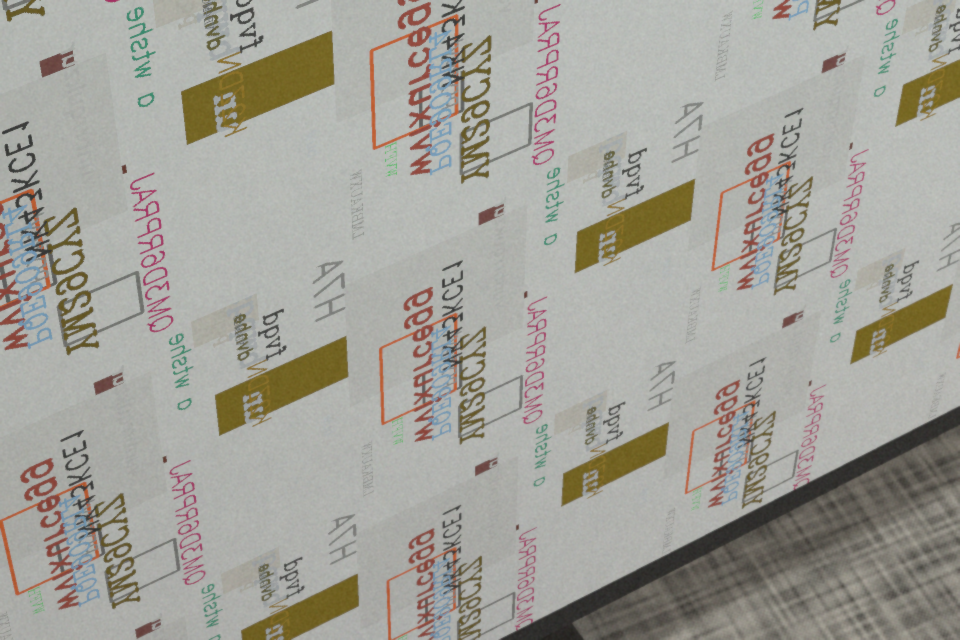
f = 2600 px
Estimate the distance between the camera and the point at column 383, row 65. (Unit: centimetres) Digits only.
48.9
Estimate the distance between the camera and the point at column 310, row 616. (Unit: centimetres) Digits only.
61.2
Estimate the distance between the camera and the point at column 728, row 518. (Unit: centimetres) Digits only.
69.2
Estimate the distance between the camera and the point at column 551, row 405. (Unit: centimetres) Digits only.
60.5
